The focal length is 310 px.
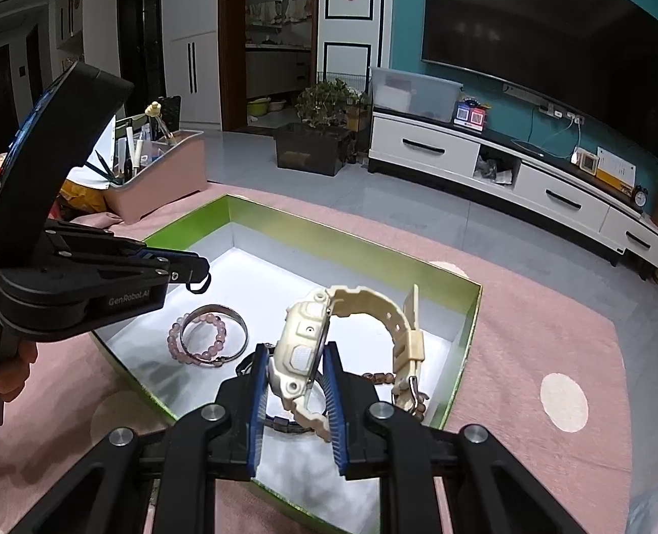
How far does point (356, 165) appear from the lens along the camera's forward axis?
1880mm

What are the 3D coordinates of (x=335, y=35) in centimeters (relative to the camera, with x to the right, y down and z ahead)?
(8.1, -150.6, 162.7)

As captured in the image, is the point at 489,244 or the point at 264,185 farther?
the point at 264,185

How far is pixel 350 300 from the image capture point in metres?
0.159

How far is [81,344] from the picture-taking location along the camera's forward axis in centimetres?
23.2

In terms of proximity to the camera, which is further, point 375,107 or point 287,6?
point 287,6

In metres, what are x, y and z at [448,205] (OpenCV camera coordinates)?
(0.639, -0.324, 1.554)

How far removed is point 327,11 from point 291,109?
6.143 feet

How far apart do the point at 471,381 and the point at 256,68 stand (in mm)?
3254

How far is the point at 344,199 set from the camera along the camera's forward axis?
1.504 m

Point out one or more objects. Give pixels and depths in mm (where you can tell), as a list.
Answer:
- dark bangle (234, 322)
- box floor (196, 337): 259 mm
- cream watch (303, 344): 116 mm

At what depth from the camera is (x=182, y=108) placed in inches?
99.35

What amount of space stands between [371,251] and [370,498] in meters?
0.199

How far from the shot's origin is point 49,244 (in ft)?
0.322

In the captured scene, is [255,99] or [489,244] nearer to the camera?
[489,244]

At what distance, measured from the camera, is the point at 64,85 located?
2.52 inches

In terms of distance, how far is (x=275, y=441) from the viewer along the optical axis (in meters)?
0.195

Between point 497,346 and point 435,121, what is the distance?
59.80 inches
